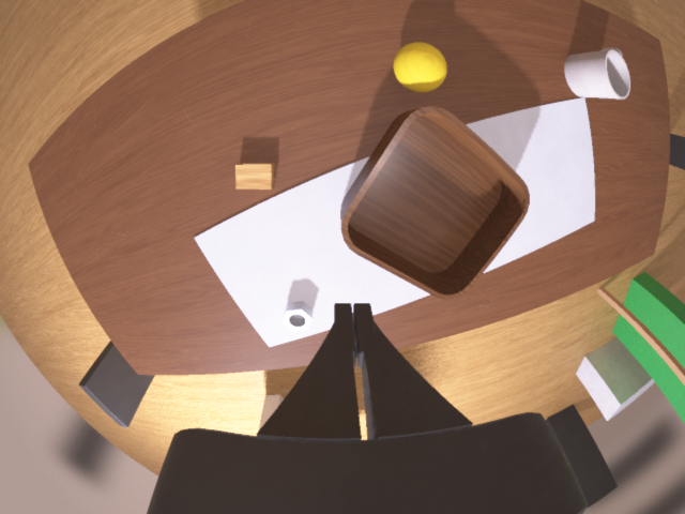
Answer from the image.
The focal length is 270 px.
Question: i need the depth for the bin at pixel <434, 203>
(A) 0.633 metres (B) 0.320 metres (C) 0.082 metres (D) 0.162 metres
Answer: (B) 0.320 metres

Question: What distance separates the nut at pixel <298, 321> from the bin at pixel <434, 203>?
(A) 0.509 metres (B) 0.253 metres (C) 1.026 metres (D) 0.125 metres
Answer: (B) 0.253 metres

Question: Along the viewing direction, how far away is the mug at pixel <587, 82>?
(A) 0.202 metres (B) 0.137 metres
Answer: (A) 0.202 metres

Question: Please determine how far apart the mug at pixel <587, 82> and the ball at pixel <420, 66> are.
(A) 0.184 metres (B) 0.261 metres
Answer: (B) 0.261 metres

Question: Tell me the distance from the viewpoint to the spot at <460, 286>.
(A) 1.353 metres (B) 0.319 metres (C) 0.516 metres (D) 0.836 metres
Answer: (B) 0.319 metres

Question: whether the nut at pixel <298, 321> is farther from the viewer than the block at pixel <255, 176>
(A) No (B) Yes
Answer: (B) Yes

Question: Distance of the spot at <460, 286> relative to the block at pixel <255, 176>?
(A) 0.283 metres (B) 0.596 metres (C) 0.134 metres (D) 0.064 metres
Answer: (A) 0.283 metres

